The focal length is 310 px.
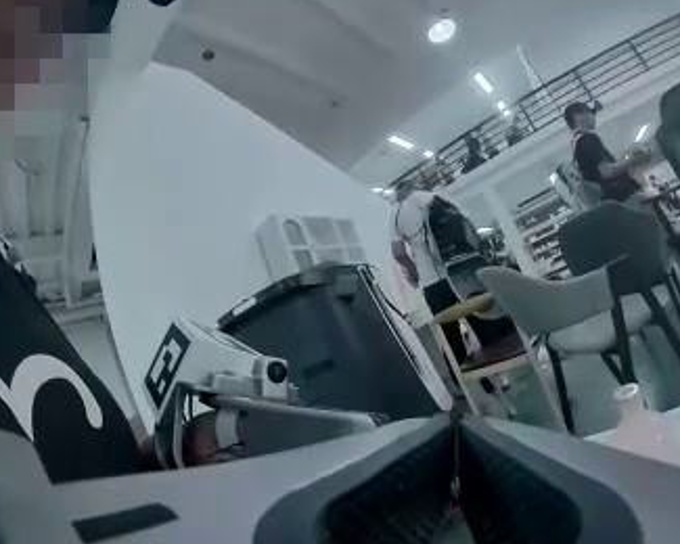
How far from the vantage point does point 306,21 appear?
471.1 centimetres

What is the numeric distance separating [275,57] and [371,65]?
5.706 ft

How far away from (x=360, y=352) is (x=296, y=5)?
5741mm

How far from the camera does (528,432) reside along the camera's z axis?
8.0cm

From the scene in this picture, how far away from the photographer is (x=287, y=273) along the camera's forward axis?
259.7 cm

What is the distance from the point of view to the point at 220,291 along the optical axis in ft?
7.259

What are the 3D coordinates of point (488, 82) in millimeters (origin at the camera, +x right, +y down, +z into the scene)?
(2716, -3855, 5223)

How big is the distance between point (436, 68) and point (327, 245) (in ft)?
15.513

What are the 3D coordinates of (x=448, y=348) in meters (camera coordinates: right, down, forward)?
(0.446, 0.332, 1.270)

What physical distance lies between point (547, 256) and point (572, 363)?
3.939 m

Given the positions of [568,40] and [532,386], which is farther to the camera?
[568,40]

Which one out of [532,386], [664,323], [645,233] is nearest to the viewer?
[664,323]

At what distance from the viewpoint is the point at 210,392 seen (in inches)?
8.84

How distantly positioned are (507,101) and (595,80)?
1824mm

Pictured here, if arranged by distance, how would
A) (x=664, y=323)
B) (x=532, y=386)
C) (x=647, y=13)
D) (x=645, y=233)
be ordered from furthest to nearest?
(x=647, y=13), (x=532, y=386), (x=645, y=233), (x=664, y=323)

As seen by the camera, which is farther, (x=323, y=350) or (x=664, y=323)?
(x=323, y=350)

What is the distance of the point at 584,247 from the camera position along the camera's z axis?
1.030m

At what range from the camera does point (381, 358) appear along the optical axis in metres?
1.172

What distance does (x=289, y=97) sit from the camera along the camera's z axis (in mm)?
5800

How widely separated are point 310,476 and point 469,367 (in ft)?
4.405

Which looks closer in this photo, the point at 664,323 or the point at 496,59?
the point at 664,323

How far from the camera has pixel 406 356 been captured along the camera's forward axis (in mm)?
1283

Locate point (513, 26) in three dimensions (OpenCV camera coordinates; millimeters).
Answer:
(2838, -4650, 4308)
